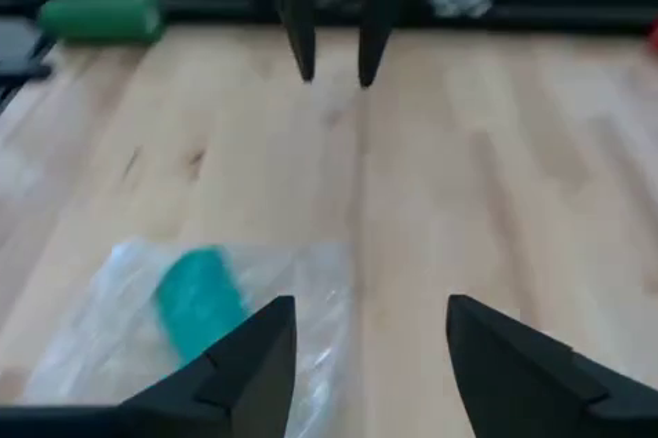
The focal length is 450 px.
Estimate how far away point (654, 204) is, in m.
0.33
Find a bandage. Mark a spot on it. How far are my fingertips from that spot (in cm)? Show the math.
Where the fingertips would meet: at (375, 322), depth ≈ 10.9 cm
Bandage: at (197, 303), depth ≈ 23.4 cm
Forward = object depth − fingertip depth = 23.4 − 10.9 = 12.5 cm
Right of the fingertips ≈ -8.0 cm
Down from the fingertips ≈ 1.1 cm
Distance = √(forward² + right² + down²) = √(12.5² + (-8.0)² + 1.1²) = 14.9 cm
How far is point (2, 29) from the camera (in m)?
0.47
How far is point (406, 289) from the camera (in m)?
0.29
